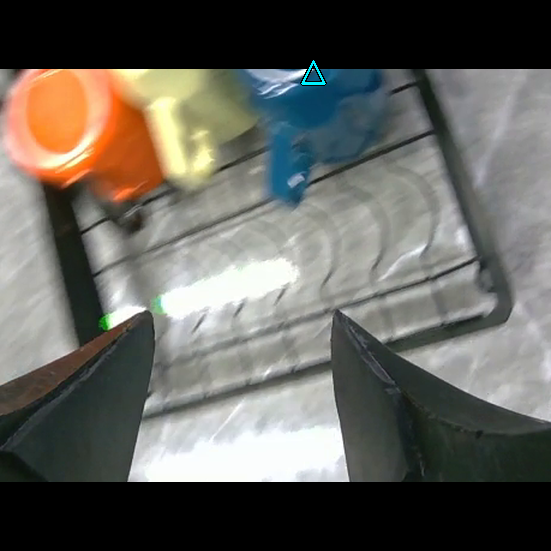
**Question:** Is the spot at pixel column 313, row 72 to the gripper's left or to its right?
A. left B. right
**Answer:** B

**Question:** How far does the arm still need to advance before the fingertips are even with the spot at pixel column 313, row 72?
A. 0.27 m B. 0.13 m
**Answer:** B

